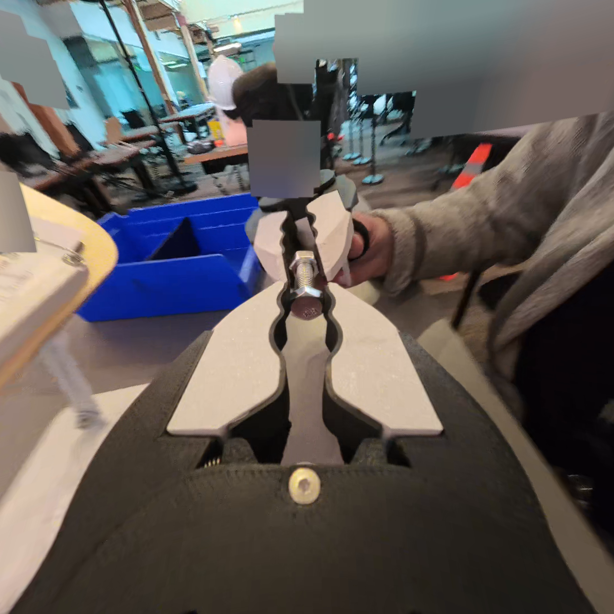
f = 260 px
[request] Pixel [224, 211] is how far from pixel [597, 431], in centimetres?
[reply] 55
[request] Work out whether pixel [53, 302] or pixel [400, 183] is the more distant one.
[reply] pixel [400, 183]
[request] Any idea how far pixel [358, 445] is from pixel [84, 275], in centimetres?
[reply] 21
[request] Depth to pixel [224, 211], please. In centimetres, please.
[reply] 49
